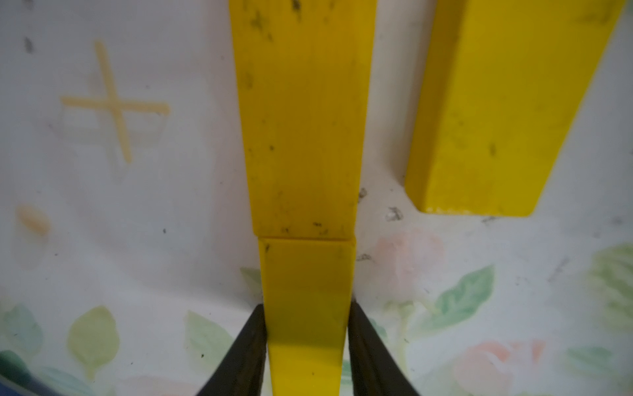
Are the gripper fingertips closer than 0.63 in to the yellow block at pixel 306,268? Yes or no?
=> no
